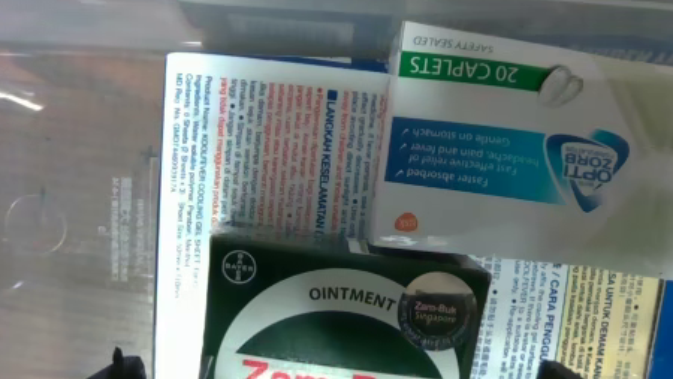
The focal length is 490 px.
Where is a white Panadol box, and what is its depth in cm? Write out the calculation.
Position in the image: (575, 158)
Edges: (595, 266), (623, 62)
Span in pixels = sqrt((623 - 595)^2 + (266 - 62)^2) = 206 px
Real span ≈ 4.5 cm
Distance = focal length * real span / span in pixels = 490 * 4.5 / 206 = 10.7 cm
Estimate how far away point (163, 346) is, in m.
0.13
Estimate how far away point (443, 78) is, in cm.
10.6
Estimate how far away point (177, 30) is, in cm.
15.5
